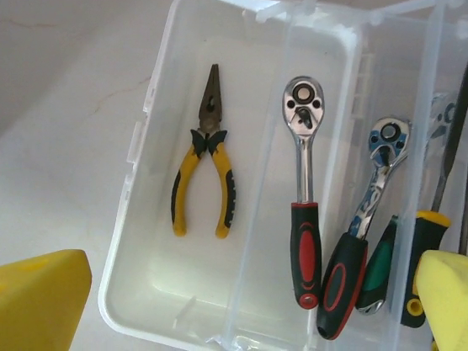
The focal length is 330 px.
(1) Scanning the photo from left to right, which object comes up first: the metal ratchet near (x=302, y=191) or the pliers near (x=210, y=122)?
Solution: The pliers
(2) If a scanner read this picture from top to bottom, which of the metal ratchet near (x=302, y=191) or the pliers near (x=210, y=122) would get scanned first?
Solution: The pliers
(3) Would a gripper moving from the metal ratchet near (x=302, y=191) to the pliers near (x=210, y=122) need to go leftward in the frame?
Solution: Yes
